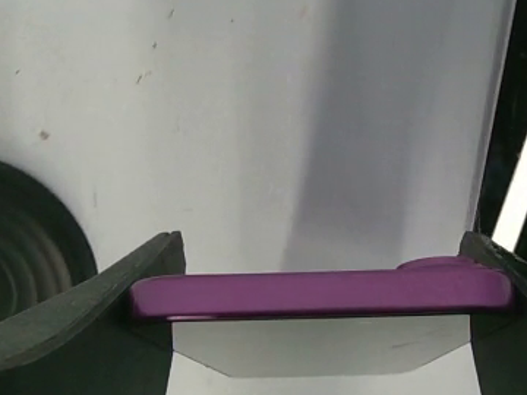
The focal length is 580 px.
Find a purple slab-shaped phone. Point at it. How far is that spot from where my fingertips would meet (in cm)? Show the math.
Where the fingertips would meet: at (323, 244), depth ≈ 14.9 cm
Purple slab-shaped phone: at (343, 322), depth ≈ 10.3 cm
Forward = object depth − fingertip depth = 10.3 − 14.9 = -4.6 cm
Right of the fingertips ≈ 0.4 cm
Down from the fingertips ≈ 0.9 cm
Straight-line distance = √(forward² + right² + down²) = √((-4.6)² + 0.4² + 0.9²) = 4.7 cm
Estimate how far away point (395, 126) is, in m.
0.23
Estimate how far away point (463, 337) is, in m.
0.13
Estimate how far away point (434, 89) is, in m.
0.22
